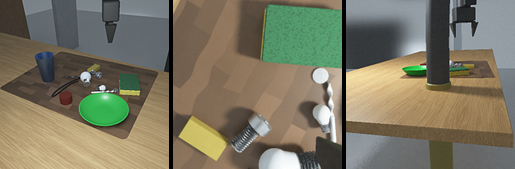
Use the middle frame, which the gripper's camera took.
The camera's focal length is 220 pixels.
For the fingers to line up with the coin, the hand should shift 104 mm to the right.
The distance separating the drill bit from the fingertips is 200 mm.
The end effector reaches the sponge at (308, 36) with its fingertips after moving 79 mm to the right, 72 mm up and 137 mm forward.
